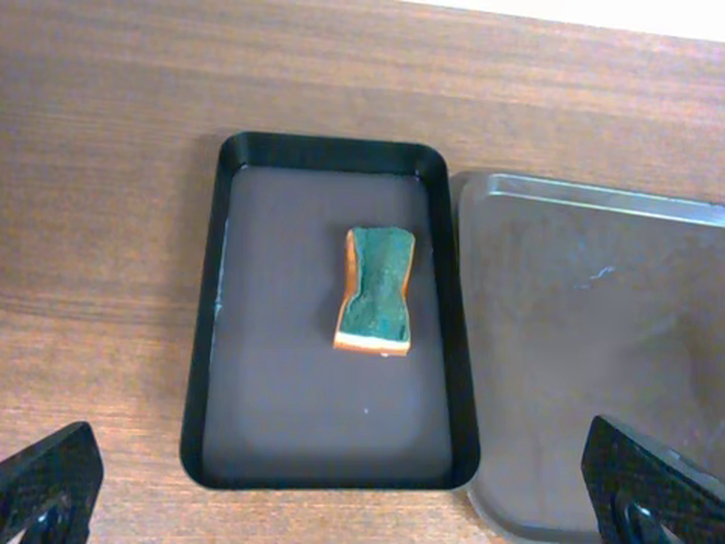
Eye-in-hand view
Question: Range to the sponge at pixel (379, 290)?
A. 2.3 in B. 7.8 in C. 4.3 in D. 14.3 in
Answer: D

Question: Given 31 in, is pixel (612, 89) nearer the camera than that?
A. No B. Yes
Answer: B

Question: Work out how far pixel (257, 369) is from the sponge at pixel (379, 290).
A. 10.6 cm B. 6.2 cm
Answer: A

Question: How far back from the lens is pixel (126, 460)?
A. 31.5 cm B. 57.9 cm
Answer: A

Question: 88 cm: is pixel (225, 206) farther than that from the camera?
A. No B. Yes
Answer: A

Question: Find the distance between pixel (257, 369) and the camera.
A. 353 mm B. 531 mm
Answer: A

